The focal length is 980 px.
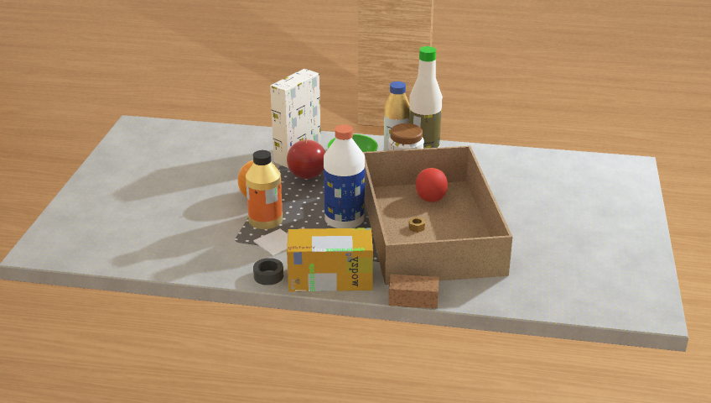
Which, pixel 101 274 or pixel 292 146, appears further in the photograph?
pixel 292 146

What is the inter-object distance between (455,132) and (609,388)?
152.8cm

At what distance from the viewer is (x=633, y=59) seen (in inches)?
180.13

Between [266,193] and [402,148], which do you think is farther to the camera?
[402,148]

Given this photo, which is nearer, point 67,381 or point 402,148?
point 402,148

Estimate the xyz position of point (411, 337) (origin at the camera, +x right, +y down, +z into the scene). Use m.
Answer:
(0.163, 0.395, 2.863)

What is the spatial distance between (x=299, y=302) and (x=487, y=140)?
247.3 cm

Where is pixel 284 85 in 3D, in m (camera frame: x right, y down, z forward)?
(-0.130, -0.213, 1.798)

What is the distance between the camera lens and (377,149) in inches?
76.01

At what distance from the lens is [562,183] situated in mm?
1817

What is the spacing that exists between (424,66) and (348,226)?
1.074 feet

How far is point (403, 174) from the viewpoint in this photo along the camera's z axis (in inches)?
70.60

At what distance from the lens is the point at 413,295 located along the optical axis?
1.49 meters

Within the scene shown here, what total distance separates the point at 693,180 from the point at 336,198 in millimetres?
2355

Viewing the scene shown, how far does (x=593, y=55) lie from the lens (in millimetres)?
4609

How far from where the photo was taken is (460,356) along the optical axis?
2.79 meters

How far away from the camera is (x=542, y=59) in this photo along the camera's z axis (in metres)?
4.58
